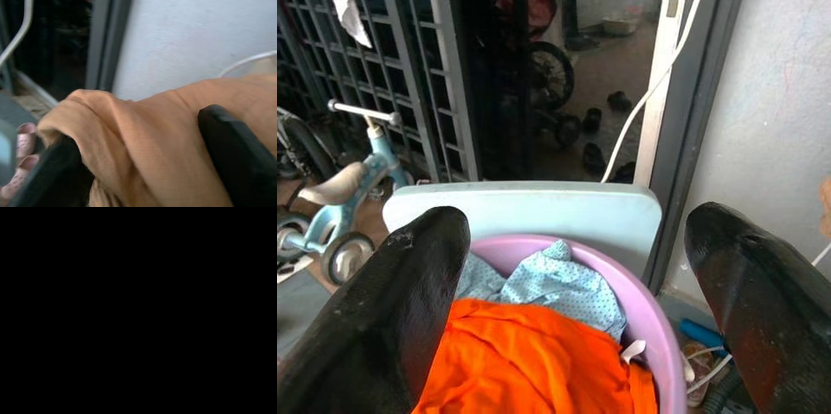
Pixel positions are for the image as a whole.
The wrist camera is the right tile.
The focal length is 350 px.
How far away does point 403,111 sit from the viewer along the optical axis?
1285mm

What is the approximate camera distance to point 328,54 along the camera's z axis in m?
1.371

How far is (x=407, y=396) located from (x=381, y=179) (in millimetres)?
1356

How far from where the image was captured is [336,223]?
1149mm

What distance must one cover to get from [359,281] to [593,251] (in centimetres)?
39.5

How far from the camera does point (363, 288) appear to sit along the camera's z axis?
0.202ft

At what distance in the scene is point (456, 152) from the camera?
1.258 m

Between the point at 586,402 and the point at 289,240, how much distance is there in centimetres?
124.4

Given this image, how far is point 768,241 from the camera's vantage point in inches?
2.93

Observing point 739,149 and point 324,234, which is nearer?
point 739,149

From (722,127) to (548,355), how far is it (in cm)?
62.0

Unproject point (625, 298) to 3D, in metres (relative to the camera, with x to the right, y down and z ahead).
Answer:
(0.084, 0.109, 0.418)

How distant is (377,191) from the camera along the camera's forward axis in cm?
138.7

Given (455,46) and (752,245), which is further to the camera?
(455,46)

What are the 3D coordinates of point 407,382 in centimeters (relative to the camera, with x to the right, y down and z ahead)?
(-2.8, 3.4, 6.7)

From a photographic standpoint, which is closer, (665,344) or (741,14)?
(665,344)

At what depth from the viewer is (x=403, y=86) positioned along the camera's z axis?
4.039ft
